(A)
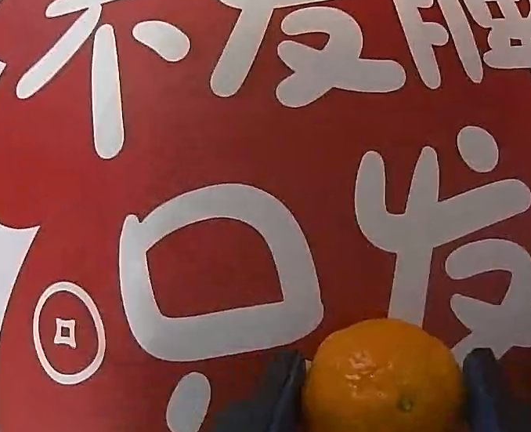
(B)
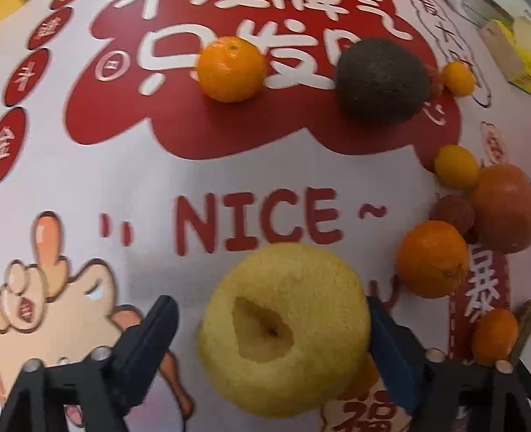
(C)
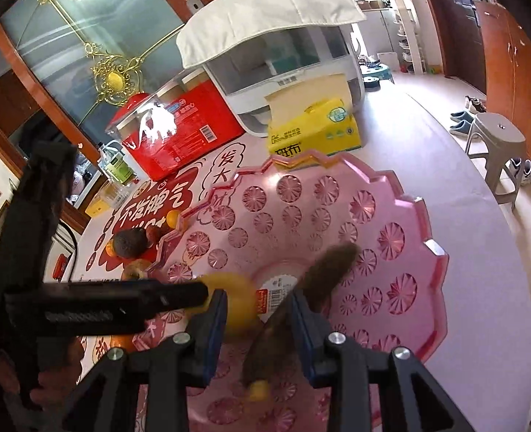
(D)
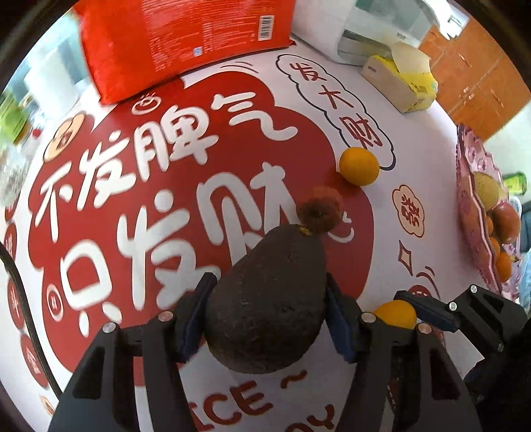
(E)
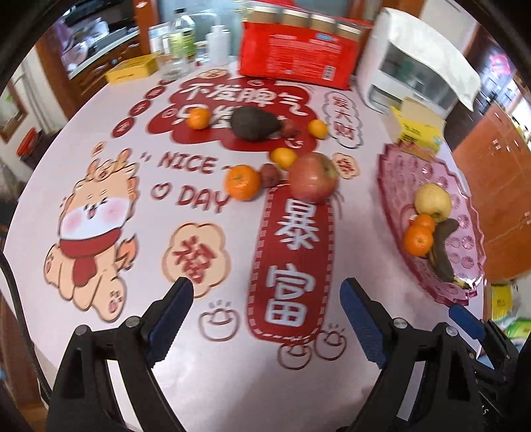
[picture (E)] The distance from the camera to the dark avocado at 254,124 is 0.274 m.
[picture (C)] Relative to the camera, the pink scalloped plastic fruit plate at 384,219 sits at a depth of 0.167 m.
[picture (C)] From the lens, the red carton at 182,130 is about 0.461 m away.
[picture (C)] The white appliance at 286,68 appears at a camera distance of 0.319 m.
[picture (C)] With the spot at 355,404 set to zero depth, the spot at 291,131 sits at 0.264 m.
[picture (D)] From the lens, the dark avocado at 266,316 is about 0.072 m away.
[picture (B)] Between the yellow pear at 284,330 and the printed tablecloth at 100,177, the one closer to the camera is the yellow pear.
